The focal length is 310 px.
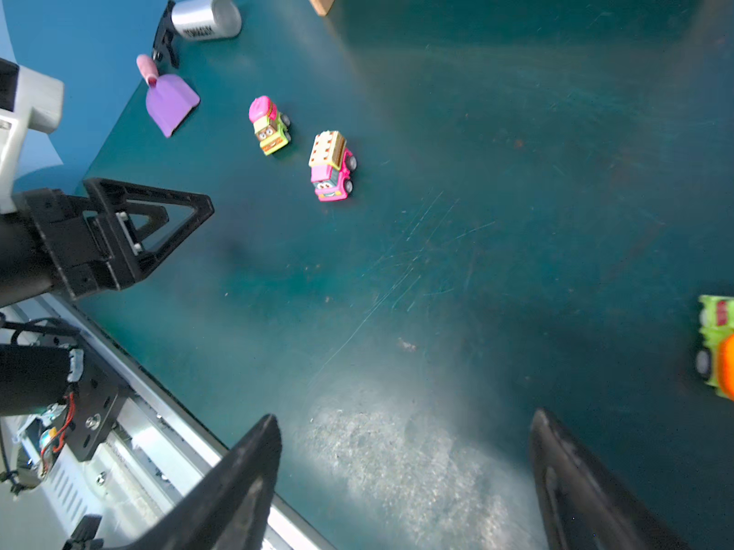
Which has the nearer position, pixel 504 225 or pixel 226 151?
pixel 504 225

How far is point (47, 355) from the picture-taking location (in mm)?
353

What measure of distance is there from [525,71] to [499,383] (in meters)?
0.227

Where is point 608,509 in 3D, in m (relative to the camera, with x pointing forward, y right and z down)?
(0.062, 0.049, 0.045)

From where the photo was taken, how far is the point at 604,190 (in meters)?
0.184

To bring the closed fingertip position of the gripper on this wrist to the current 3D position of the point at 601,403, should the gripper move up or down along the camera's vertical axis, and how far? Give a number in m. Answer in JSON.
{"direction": "down", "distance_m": 0.022}

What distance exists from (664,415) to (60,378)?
1.657ft

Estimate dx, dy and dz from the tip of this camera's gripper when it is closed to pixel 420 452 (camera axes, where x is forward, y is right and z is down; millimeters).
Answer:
(103, 26, 60)

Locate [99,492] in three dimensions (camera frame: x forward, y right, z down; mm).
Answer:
(320, -237, 182)

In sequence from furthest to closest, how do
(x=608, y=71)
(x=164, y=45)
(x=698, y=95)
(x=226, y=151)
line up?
1. (x=164, y=45)
2. (x=226, y=151)
3. (x=608, y=71)
4. (x=698, y=95)

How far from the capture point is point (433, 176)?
24.6 centimetres

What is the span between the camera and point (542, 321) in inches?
7.23

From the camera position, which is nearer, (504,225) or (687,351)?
(687,351)

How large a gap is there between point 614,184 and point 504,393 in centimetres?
14.4

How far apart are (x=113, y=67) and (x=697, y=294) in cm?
80.6

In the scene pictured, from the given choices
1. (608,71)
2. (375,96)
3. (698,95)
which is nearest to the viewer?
(698,95)

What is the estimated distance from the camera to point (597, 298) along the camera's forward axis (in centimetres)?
17.2

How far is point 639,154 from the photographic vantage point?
0.179 metres

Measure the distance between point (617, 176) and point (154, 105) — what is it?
0.583 metres

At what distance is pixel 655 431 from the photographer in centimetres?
14.8

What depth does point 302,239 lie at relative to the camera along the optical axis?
0.968 ft

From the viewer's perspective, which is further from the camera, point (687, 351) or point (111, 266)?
point (111, 266)

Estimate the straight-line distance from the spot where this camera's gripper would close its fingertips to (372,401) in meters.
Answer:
0.132

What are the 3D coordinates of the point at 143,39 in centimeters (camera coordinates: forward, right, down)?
(56.6, -39.4, -39.4)

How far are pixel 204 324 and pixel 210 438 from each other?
96mm

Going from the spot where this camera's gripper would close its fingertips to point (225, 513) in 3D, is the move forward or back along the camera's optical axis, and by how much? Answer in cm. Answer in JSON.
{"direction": "back", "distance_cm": 1.9}

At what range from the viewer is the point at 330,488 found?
223 mm
